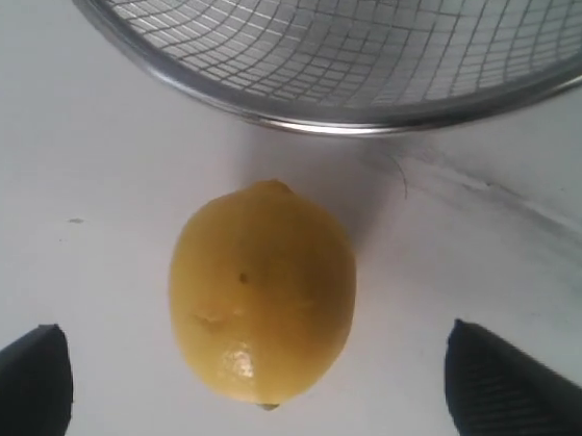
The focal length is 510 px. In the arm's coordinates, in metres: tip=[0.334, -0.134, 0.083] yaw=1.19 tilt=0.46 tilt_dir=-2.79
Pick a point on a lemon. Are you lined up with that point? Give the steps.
Lemon: pixel (262, 290)
Where the gripper would land: (277, 343)
Offset right in the image: about -0.003 m
Offset up in the image: about 0.014 m
Image right, in the arm's axes = (cos(yaw), sin(yaw)) = (cos(1.19), sin(1.19)) = (0.372, 0.928)
Image up, in the arm's axes = (-sin(yaw), cos(yaw)) = (-0.928, 0.372)
Move = offset right * image right + offset up * image up = -0.003 * (0.372, 0.928) + 0.014 * (-0.928, 0.372) = (-0.014, 0.002) m
New position = tip + move = (0.334, -0.134) + (-0.014, 0.002) = (0.320, -0.132) m
Length of the move = sqrt((-0.014)^2 + 0.002^2) = 0.014 m
Lined up (within 0.02 m)? 0.014 < 0.02, so yes
